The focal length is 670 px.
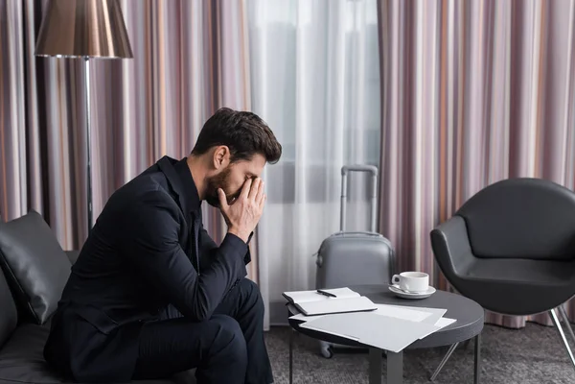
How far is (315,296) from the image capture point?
2.11 m

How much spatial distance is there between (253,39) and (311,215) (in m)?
0.93

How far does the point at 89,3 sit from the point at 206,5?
26.1 inches

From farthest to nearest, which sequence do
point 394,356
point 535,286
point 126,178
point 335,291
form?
point 126,178, point 535,286, point 335,291, point 394,356

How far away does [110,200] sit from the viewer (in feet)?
5.80

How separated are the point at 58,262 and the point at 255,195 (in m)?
0.88

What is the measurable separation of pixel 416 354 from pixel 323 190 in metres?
0.94

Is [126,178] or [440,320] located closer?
[440,320]

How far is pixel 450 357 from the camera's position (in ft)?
9.65

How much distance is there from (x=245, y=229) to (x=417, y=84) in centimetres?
172

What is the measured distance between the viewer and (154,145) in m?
3.23

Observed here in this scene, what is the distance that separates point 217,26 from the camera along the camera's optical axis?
10.6 ft

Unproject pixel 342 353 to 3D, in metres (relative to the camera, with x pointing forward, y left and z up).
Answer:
(3.02, -0.25, -0.73)

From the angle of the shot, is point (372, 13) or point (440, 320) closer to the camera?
point (440, 320)

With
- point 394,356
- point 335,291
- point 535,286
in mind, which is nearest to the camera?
point 394,356

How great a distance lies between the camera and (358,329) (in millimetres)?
1763

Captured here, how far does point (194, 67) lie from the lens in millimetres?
3211

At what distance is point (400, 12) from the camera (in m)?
3.28

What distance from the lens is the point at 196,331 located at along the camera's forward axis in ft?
5.60

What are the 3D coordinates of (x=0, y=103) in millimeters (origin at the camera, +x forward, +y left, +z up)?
(2977, 1274, 393)

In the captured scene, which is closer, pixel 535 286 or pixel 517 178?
pixel 535 286

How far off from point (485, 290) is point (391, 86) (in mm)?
1108

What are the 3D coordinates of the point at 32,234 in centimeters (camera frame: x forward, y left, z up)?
(233, 89, -15)
